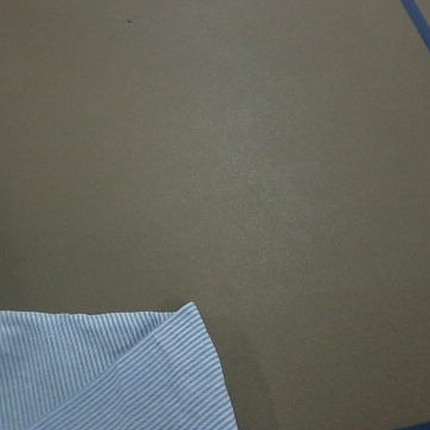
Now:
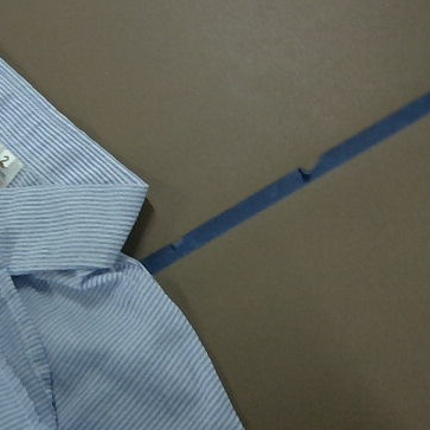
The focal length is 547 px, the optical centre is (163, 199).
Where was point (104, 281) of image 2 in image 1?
out of view
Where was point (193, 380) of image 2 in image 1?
out of view
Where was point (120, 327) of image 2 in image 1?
out of view
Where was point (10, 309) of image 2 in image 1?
out of view
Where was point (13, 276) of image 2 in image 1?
out of view
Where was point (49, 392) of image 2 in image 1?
out of view
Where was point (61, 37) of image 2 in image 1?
out of view
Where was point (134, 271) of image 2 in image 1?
out of view
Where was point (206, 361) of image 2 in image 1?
out of view
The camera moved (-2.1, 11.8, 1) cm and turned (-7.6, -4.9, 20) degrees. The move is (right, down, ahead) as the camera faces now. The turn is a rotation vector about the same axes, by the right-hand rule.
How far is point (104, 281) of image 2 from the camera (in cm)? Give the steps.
Match in image 1: out of view, so can't triangulate
Depth ≈ 26.5 cm
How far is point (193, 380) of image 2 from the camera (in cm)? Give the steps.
Match in image 1: out of view, so can't triangulate
Depth ≈ 24.1 cm
